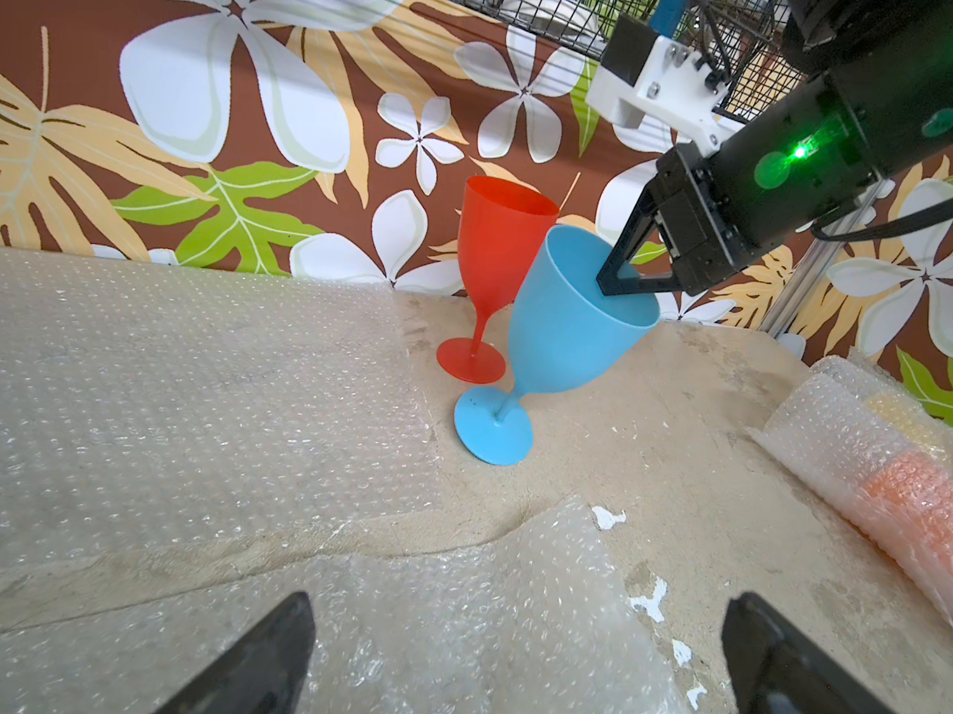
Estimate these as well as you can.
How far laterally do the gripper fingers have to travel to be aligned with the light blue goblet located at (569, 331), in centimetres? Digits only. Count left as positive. -2.7
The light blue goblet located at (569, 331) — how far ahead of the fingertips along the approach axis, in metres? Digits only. 0.173
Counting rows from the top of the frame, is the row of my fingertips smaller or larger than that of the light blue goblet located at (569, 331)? larger
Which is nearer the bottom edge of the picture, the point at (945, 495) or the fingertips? the fingertips
